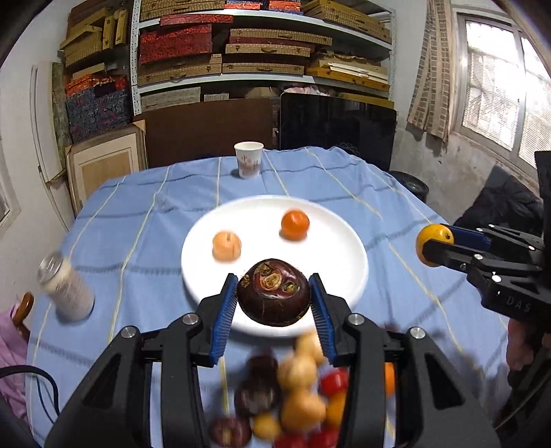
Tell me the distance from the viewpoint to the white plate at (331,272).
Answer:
28.7 cm.
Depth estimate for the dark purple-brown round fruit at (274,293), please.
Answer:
10.1 cm.
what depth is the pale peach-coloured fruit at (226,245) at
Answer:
28.4 cm.
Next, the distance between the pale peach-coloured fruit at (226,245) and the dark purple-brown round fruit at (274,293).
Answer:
19.3 cm.
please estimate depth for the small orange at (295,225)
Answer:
32.0 cm.
